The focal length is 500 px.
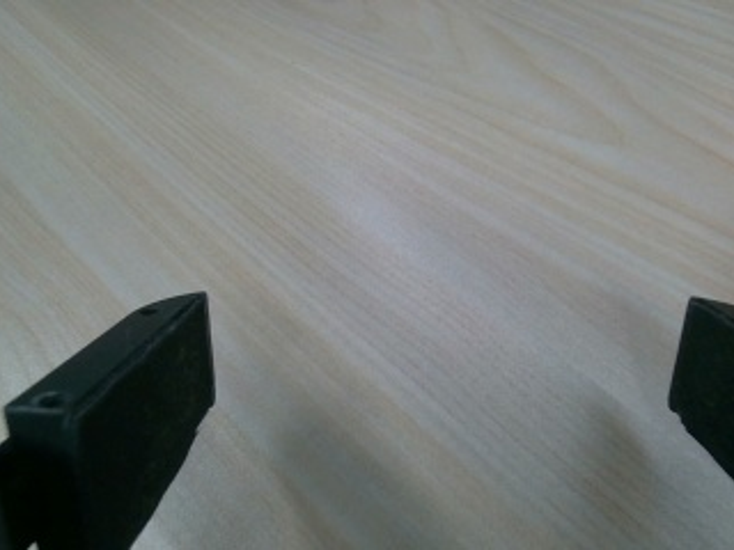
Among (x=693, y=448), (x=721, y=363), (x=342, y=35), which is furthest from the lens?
(x=342, y=35)

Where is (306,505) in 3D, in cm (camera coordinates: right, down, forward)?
(-1.3, 4.9, 10.6)

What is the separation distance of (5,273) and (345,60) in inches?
4.85

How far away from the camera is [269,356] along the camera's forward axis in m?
0.12

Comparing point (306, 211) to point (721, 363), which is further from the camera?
point (306, 211)

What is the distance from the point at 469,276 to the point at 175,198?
0.292 feet

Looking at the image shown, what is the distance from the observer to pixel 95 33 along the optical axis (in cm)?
19.5

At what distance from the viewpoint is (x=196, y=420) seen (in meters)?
0.08

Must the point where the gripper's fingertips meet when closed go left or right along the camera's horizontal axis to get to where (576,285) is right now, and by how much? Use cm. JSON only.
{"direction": "right", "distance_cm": 3.9}

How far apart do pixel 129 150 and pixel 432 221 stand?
0.10 metres

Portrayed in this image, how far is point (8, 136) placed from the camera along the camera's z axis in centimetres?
17.1

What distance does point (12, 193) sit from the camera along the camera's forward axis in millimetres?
157

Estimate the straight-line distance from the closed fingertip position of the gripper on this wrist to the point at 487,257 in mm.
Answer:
28

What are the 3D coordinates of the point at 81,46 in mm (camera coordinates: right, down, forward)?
(-107, -86, 191)

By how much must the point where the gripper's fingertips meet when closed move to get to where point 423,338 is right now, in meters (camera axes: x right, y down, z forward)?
(-0.001, 0.009, 0.010)

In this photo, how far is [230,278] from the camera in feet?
0.44

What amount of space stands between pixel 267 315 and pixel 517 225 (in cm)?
7.1

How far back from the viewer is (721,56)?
15.9 cm

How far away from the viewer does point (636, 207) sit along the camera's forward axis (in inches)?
5.26

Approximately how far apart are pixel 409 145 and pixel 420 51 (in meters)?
0.04

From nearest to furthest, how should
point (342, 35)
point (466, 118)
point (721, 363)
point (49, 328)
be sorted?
1. point (721, 363)
2. point (49, 328)
3. point (466, 118)
4. point (342, 35)

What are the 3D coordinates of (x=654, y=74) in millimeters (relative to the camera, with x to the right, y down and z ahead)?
(94, -66, 158)

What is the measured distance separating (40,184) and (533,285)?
0.15 m

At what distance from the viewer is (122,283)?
138 mm

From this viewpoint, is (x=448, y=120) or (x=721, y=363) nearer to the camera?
(x=721, y=363)

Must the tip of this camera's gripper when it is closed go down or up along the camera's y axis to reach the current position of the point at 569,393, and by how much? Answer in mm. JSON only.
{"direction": "down", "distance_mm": 20}

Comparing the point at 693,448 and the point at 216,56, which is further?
the point at 216,56
